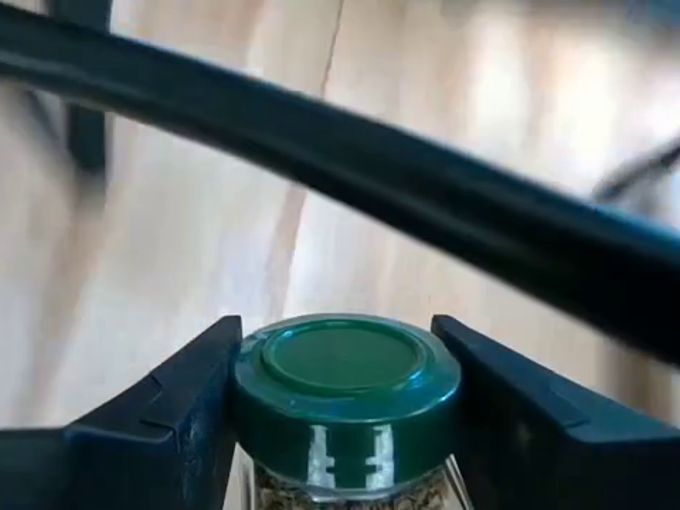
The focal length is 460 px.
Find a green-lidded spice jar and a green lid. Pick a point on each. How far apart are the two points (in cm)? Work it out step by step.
Green-lidded spice jar: at (346, 404), depth: about 7.4 cm
Green lid: at (259, 404), depth: about 7.5 cm
Difference across the image: about 1.4 cm
Depth difference = 7.5 - 7.4 = 0.1 cm
Total distance = sqrt(difference across the image^2 + depth difference^2) = sqrt(1.4^2 + 0.1^2) = 1.4 cm
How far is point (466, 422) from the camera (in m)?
0.082
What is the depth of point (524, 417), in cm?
6.6
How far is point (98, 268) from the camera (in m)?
0.202
